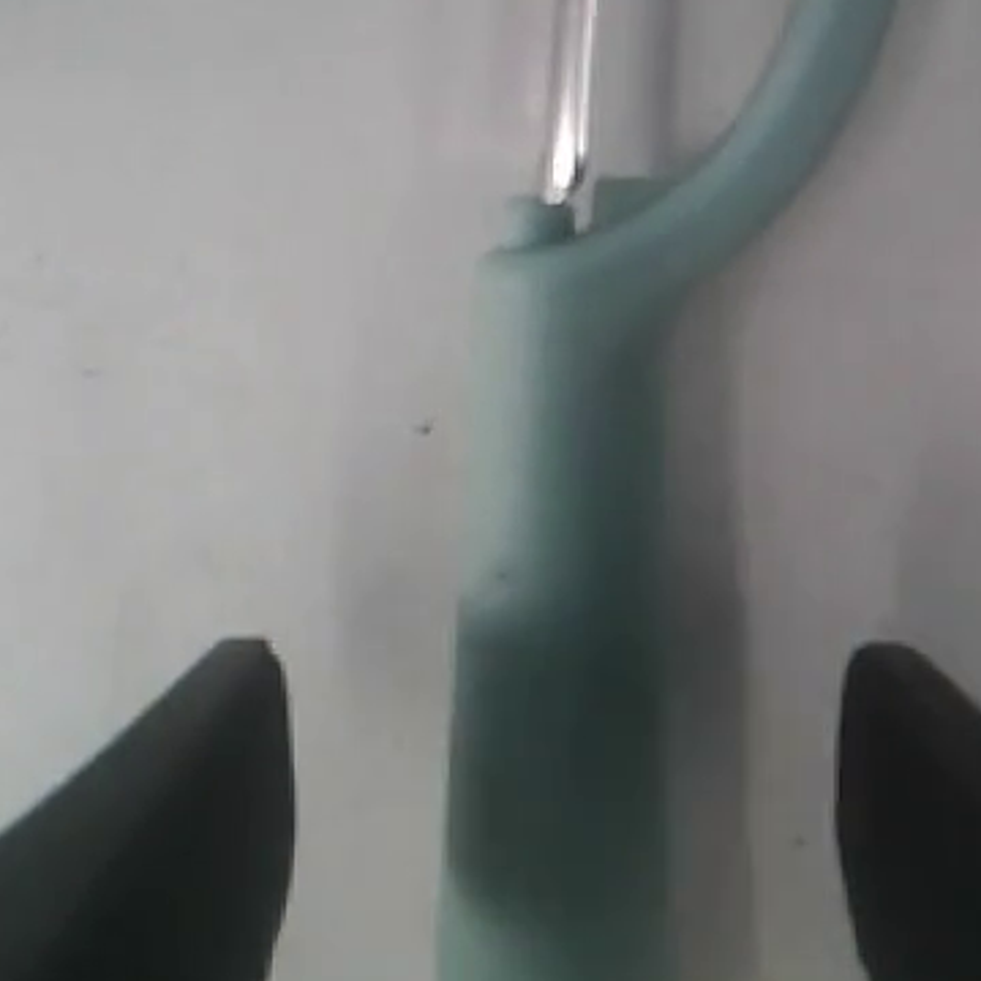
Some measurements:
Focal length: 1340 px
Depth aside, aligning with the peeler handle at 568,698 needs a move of 0.1 cm right and 0.6 cm up.
